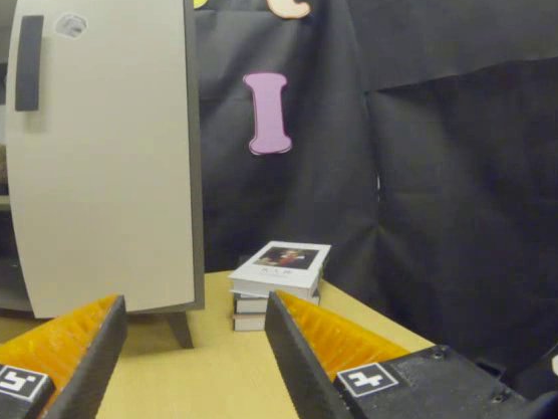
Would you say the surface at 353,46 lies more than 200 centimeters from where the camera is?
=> no
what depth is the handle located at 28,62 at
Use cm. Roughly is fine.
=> 26
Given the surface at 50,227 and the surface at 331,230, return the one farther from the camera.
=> surface at 331,230
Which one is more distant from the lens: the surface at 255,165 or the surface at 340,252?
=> surface at 340,252
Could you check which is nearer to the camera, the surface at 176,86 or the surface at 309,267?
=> surface at 176,86
